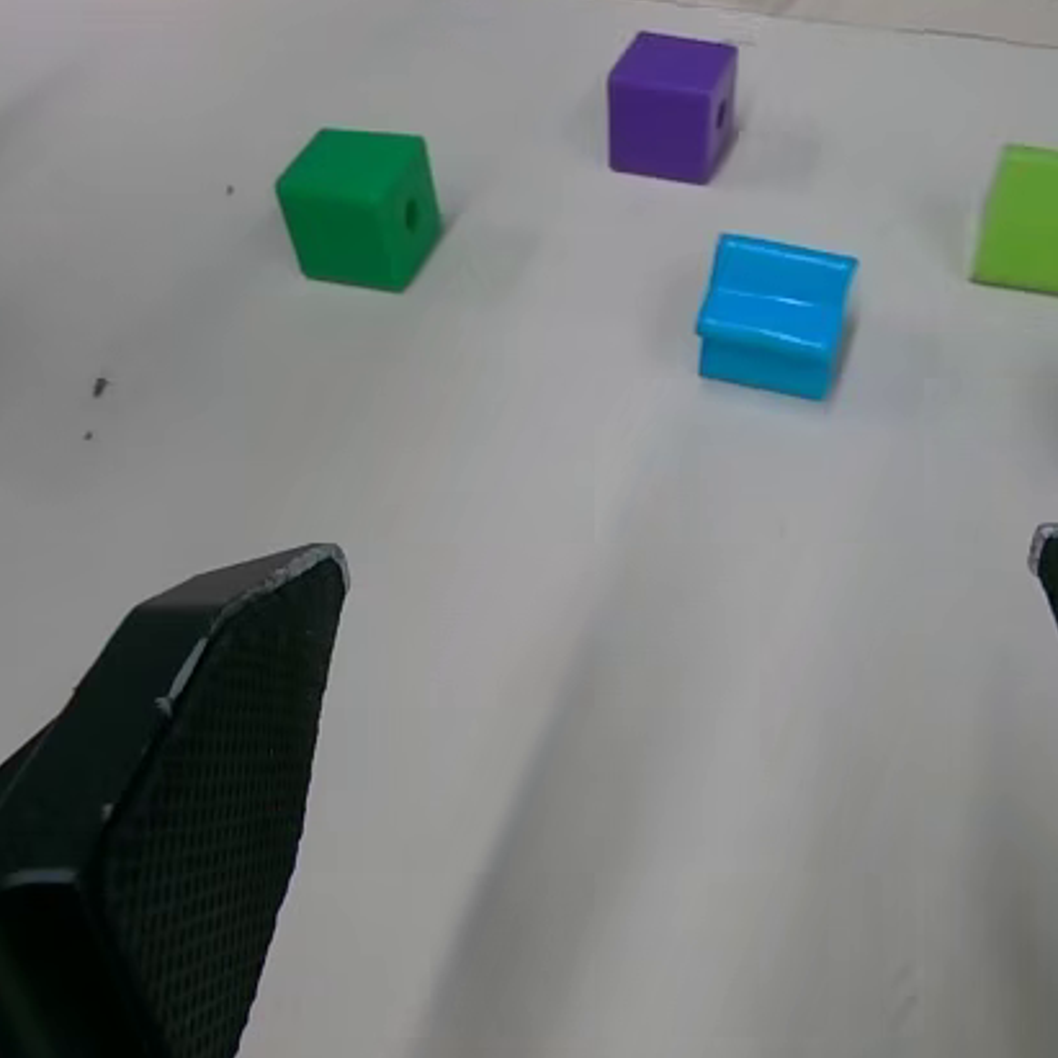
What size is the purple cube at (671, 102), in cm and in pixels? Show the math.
Actual span ≈ 3.8 cm
Edge pixels: (661, 175), (681, 40)
Span in pixels = √((681 − 661)² + (175 − 40)²) = 136 px
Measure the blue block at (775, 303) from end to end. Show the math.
Actual span ≈ 3.1 cm
Edge pixels: (759, 386), (787, 245)
Span in pixels = √((787 − 759)² + (386 − 245)²) = 144 px
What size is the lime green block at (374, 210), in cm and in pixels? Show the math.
Actual span ≈ 4.1 cm
Edge pixels: (282, 203), (439, 215)
Span in pixels = √((439 − 282)² + (215 − 203)²) = 157 px
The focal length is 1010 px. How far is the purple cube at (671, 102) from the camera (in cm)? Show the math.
Depth = focal length × actual span / span in pixels = 1010 × 3.8 / 136 = 28.2 cm
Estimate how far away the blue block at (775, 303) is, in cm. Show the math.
Depth = focal length × actual span / span in pixels = 1010 × 3.1 / 144 = 21.7 cm
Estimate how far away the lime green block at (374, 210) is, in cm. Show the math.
Depth = focal length × actual span / span in pixels = 1010 × 4.1 / 157 = 26.4 cm
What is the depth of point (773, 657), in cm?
18.1
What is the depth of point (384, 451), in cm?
22.2
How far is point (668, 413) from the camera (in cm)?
22.5
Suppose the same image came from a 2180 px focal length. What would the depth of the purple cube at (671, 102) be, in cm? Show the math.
Depth = focal length × actual span / span in pixels = 2180 × 3.8 / 136 = 60.9 cm
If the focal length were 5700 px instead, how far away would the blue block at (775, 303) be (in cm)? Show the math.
Depth = focal length × actual span / span in pixels = 5700 × 3.1 / 144 = 122.7 cm
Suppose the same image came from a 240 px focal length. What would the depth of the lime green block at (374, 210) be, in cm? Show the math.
Depth = focal length × actual span / span in pixels = 240 × 4.1 / 157 = 6.3 cm
